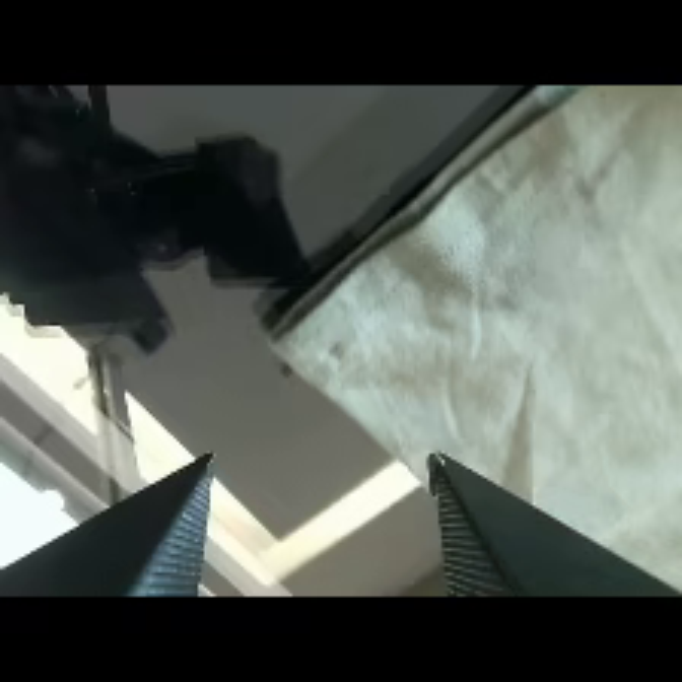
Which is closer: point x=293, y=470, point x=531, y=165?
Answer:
Between point x=293, y=470 and point x=531, y=165, the one more in the foreground is point x=531, y=165.
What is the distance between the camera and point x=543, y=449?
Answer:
The camera's distance to point x=543, y=449 comes out to 25.6cm.
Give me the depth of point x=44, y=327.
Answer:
The z-distance from the camera to point x=44, y=327 is 18.6cm.
